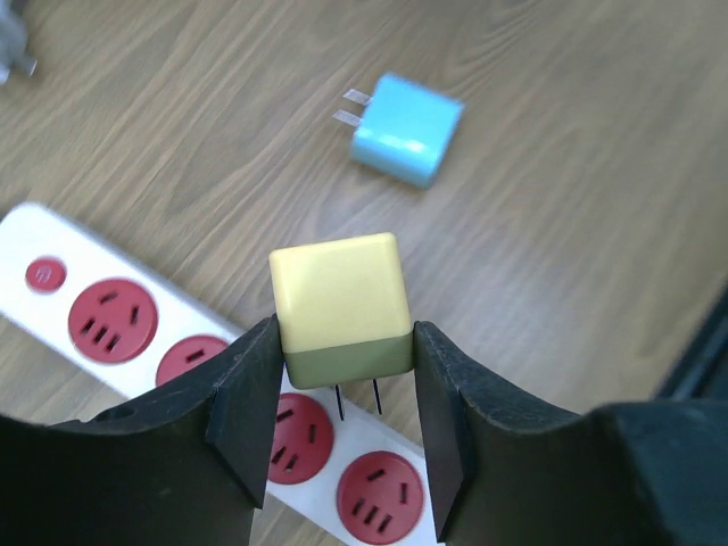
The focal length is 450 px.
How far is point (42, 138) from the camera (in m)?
0.227
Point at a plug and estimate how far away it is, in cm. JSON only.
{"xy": [407, 122], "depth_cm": 21.1}
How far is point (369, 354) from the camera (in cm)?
13.6
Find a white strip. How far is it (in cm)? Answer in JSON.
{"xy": [34, 232], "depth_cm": 19.1}
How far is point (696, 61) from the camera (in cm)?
25.6
